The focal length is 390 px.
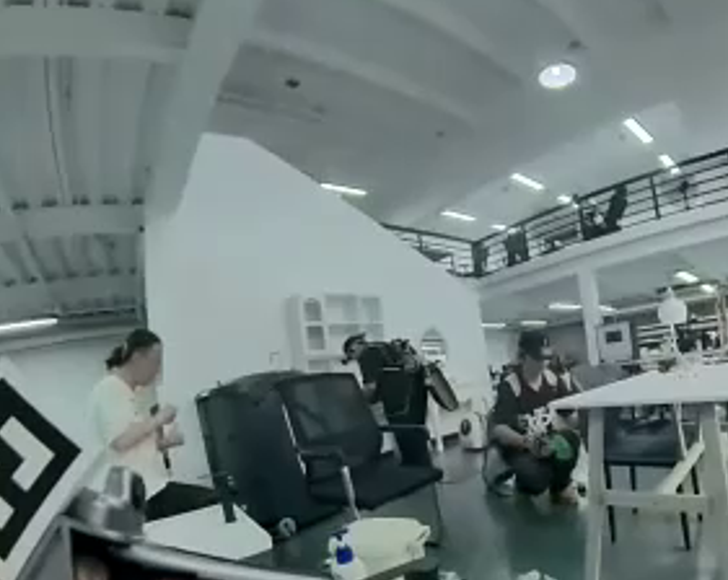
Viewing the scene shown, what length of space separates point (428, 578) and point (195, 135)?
2.408 m

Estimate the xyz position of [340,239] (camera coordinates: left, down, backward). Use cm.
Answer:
(25.2, -53.8, -447.9)

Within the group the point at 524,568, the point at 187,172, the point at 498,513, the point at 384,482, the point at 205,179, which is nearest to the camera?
the point at 524,568

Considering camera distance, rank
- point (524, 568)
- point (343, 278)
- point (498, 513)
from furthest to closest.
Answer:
point (343, 278)
point (498, 513)
point (524, 568)

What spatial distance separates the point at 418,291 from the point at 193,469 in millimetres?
3113

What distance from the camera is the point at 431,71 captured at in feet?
20.068

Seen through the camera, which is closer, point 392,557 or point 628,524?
point 392,557

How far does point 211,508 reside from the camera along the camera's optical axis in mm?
1502

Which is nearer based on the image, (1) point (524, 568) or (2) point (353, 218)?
(1) point (524, 568)

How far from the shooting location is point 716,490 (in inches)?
23.60

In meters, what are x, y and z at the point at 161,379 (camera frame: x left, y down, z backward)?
(1.422, 0.539, -2.741)

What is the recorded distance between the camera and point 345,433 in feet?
6.133

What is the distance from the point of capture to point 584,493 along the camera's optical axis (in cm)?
182.6

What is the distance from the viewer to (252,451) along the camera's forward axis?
2.378m

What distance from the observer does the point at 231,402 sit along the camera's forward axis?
2507mm

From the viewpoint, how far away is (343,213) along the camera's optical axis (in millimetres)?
4617

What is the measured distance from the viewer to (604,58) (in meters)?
5.055

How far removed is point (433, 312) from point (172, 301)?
2887 millimetres

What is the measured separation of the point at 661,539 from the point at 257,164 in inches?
178.85

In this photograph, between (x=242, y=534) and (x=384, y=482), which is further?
(x=384, y=482)

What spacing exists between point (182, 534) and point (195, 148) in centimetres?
197.3

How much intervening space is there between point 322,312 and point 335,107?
430.8cm

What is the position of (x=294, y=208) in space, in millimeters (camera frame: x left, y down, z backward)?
(717, -831, -4310)
